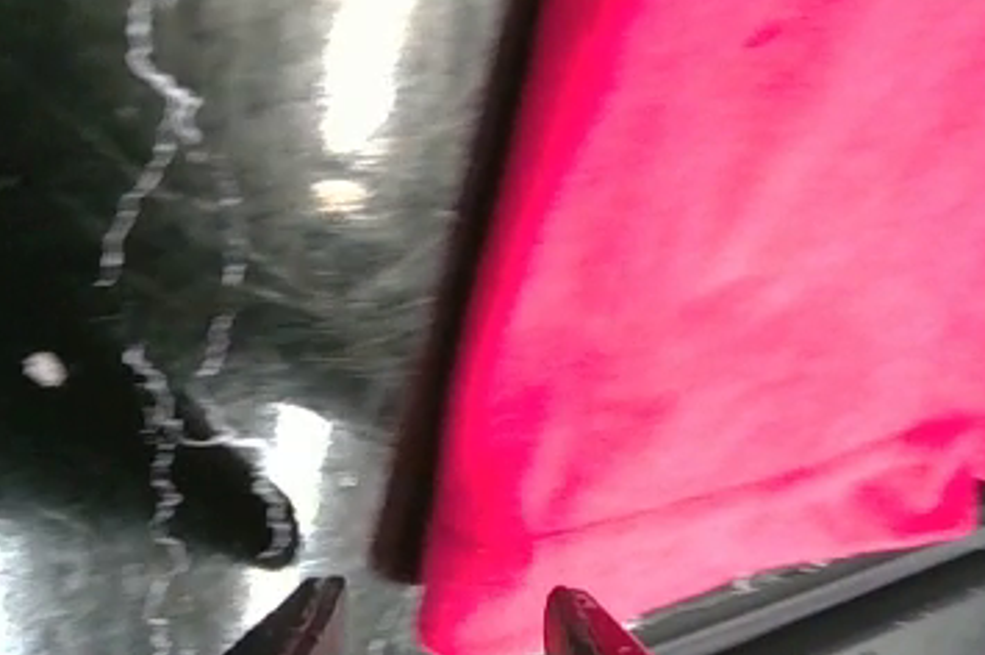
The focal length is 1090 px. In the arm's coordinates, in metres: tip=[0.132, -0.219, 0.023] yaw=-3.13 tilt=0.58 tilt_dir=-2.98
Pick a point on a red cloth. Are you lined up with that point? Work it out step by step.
Red cloth: at (903, 76)
Spot straight below the gripper: (407, 554)
Error right in the picture ≈ 0.077 m
Error up in the picture ≈ 0.054 m
Picture right, in the arm's axes = (cos(yaw), sin(yaw)) = (cos(-3.13), sin(-3.13)) = (-1.000, -0.012)
Picture up, in the arm's axes = (-sin(yaw), cos(yaw)) = (0.012, -1.000)
Move = error right × picture right + error up × picture up = 0.077 × (-1.000, -0.012) + 0.054 × (0.012, -1.000) = (-0.076, -0.055) m
Target = tip + move = (0.132, -0.219) + (-0.076, -0.055) = (0.056, -0.274) m
Distance to move = √((-0.076)² + (-0.055)²) = 0.094 m
Lined up (within 0.02 m)? 0.094 ≥ 0.02, so no
